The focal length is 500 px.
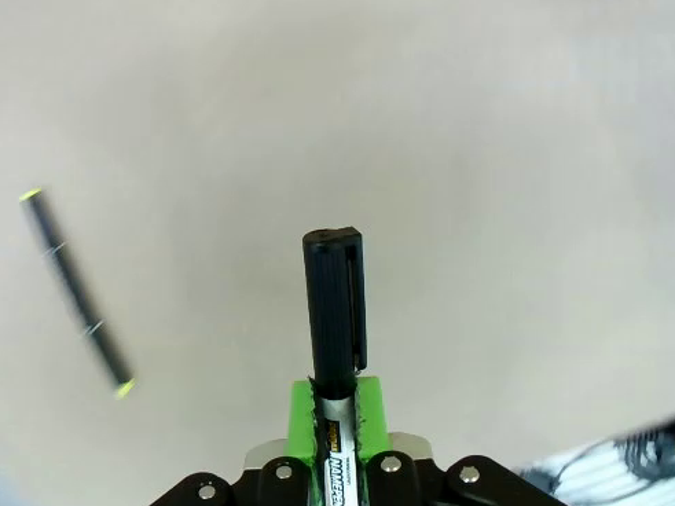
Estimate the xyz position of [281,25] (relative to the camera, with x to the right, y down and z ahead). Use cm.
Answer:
(-2.4, -10.0, 20.3)

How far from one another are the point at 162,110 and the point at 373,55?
3.96 inches

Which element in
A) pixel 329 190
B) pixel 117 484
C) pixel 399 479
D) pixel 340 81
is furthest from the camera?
pixel 117 484

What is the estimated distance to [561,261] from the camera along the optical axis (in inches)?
9.76

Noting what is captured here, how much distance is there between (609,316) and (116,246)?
28.2 cm

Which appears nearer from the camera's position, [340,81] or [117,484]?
[340,81]

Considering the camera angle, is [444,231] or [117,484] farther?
[117,484]

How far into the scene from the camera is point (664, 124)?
21.6cm

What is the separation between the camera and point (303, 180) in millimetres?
233

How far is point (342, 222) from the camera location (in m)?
0.241

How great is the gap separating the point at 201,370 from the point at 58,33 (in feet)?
0.664

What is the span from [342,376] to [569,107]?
0.565ft

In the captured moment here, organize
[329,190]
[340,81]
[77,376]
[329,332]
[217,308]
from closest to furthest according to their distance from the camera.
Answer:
[329,332], [340,81], [329,190], [217,308], [77,376]

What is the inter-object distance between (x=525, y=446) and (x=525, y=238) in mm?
152

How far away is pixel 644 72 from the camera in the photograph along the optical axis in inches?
8.08

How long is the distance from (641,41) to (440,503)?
22.9 cm

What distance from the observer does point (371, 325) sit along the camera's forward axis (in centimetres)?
26.5

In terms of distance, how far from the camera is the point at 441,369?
276 mm

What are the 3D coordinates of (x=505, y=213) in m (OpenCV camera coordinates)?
(0.083, -0.020, 0.238)

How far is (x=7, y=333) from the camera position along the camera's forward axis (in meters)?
0.273

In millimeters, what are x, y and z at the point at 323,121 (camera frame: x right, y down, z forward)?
(-6, -60, 221)

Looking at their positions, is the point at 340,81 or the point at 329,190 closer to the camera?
the point at 340,81

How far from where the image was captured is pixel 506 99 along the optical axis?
0.215 meters
